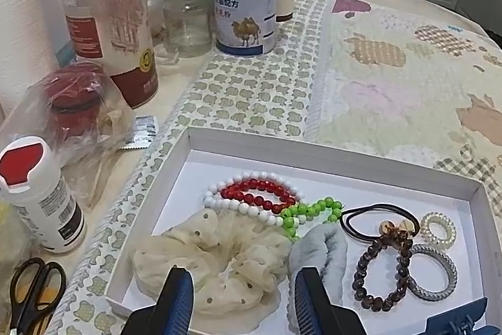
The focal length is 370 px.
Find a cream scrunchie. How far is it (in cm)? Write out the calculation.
Location: (233, 256)
Opposite edges: (133, 253), (278, 284)
Size in pixels = √((278 − 133)² + (284 − 253)²) = 148 px
True size ≈ 12.1 cm
Distance = focal length × true size / size in pixels = 370 × 12.1 / 148 = 30.2 cm
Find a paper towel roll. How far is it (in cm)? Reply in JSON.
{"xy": [4, 2], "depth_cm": 28.6}
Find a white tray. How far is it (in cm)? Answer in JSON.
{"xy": [207, 156], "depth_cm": 40.4}
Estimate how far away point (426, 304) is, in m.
0.288
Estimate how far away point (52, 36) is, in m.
0.399
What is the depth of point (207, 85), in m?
0.499
